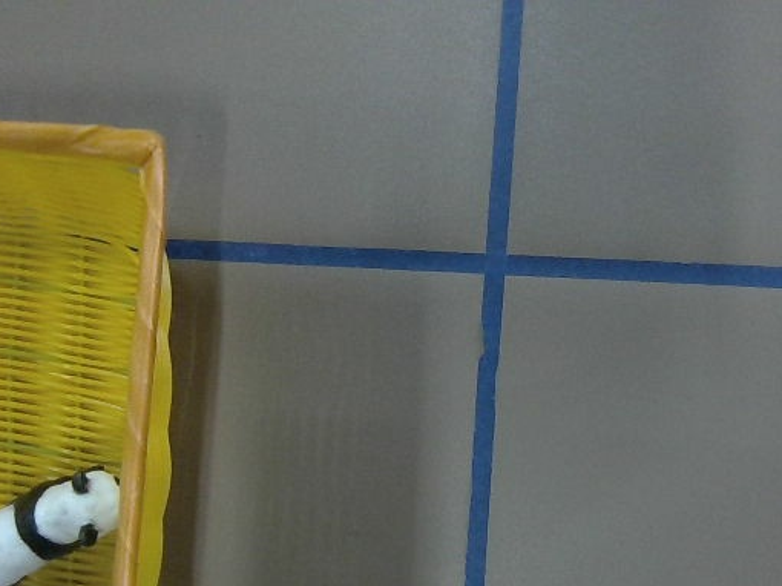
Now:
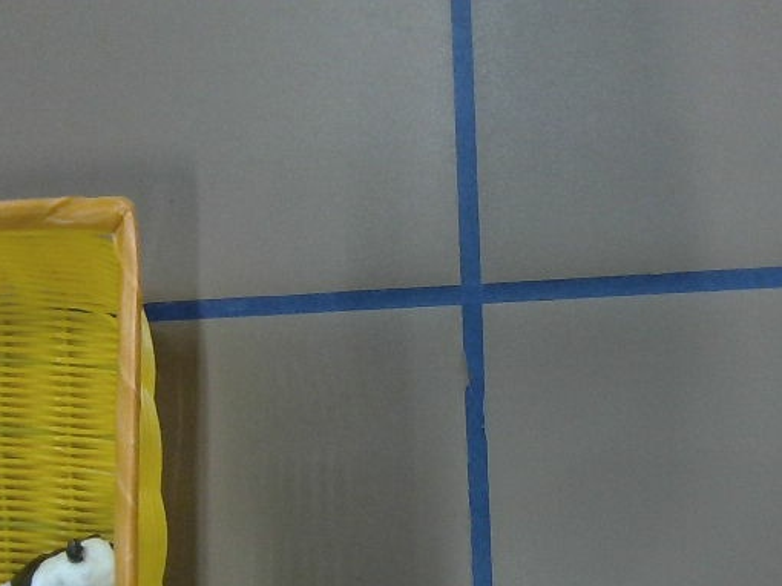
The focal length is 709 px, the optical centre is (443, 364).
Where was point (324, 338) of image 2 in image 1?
[342, 293]
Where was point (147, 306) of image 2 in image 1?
[168, 243]
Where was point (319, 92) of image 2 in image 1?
[360, 38]
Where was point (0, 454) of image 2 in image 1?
[9, 377]
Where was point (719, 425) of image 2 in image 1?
[727, 420]
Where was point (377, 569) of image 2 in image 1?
[375, 526]
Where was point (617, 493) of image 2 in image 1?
[618, 476]
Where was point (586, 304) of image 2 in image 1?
[609, 286]
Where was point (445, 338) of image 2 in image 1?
[464, 305]
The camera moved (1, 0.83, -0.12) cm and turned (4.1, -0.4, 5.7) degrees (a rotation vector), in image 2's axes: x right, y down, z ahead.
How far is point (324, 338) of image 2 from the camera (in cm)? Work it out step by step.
Match in image 1: (342, 293)
Lens distortion: small
Without the rotation = (342, 293) rotated by (-4.1, 0.4, -5.7) degrees = (343, 354)
Shift in x = 343 - 324 = 19 px
Pixels from centre = 343 - 443 = -100 px
Depth = (focal length × move right - pixels from centre × move ahead) / shift = (709 × 1 - (-100) × (-0.12)) / 19 = (709 - 12) / 19 = 697 / 19 = 36.7 cm
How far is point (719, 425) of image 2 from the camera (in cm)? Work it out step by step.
Match in image 1: (727, 420)
Lens distortion: small
Without the rotation = (727, 420) rotated by (-4.1, 0.4, -5.7) degrees = (741, 442)
Shift in x = 741 - 719 = 22 px
Pixels from centre = 741 - 443 = 298 px
Depth = (focal length × move right - pixels from centre × move ahead) / shift = (709 × 1 - 298 × (-0.12)) / 22 = (709 - (-35.76)) / 22 = 744.76 / 22 = 33.9 cm
